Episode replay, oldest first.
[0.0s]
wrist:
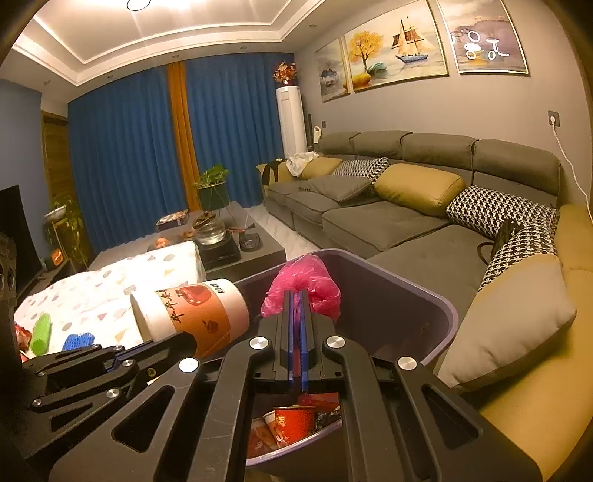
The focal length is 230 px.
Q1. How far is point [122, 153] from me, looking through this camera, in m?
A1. 2.30 m.

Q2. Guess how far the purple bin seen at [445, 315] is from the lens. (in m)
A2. 0.16 m.

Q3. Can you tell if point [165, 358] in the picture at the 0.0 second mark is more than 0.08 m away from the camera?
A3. Yes.

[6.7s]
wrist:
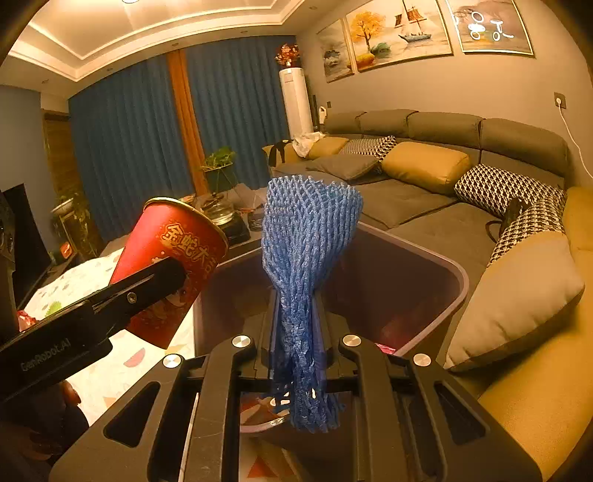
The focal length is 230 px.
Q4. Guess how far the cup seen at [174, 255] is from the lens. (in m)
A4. 0.12 m.

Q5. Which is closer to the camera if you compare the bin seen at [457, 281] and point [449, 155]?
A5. The bin seen at [457, 281].

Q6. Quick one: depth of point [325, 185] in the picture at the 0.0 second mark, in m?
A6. 1.81 m.

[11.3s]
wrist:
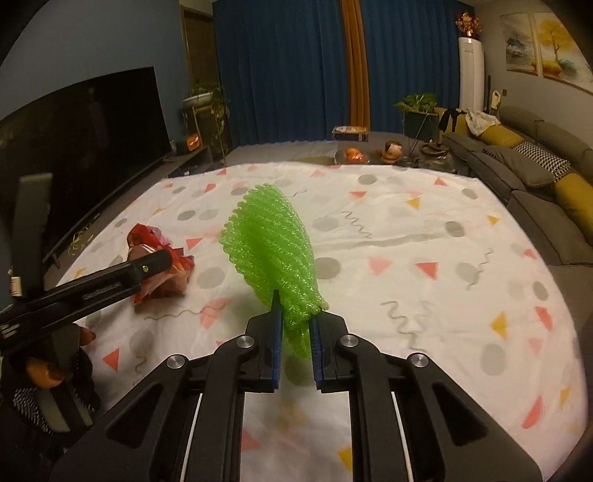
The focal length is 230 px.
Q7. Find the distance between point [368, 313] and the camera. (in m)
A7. 0.18 m.

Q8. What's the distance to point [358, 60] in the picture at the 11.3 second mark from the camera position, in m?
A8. 2.09 m.

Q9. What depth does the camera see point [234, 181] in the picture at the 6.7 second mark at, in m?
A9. 1.33 m.

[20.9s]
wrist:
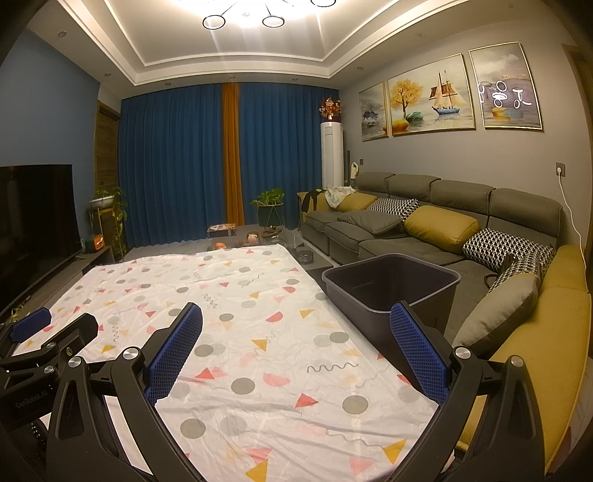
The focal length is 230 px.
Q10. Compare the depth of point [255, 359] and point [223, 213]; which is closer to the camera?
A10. Point [255, 359].

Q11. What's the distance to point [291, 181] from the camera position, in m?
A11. 3.53 m.

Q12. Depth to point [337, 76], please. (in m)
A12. 2.80 m.

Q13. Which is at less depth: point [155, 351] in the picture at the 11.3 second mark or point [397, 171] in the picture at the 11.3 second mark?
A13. Point [155, 351] in the picture at the 11.3 second mark.

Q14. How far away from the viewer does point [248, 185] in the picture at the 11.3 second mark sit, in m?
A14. 0.40 m.

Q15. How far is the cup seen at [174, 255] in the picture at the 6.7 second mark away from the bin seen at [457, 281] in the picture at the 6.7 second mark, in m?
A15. 0.22 m.

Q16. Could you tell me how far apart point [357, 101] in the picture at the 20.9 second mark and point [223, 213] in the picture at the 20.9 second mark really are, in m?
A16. 2.69 m.

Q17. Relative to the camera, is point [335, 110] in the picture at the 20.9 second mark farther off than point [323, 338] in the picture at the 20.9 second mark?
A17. Yes.

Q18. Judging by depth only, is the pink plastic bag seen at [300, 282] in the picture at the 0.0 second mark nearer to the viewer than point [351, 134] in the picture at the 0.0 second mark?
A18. Yes.

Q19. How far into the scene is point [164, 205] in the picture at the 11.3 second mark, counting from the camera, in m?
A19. 0.39 m.

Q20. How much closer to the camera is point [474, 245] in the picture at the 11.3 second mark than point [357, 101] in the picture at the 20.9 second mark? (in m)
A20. 2.75 m.

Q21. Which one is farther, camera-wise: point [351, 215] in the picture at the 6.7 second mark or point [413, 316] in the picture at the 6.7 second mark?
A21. Point [413, 316] in the picture at the 6.7 second mark.

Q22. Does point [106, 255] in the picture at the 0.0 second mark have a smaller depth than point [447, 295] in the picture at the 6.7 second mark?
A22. No.

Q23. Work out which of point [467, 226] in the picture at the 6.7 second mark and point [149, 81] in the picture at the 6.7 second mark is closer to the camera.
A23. Point [467, 226] in the picture at the 6.7 second mark.

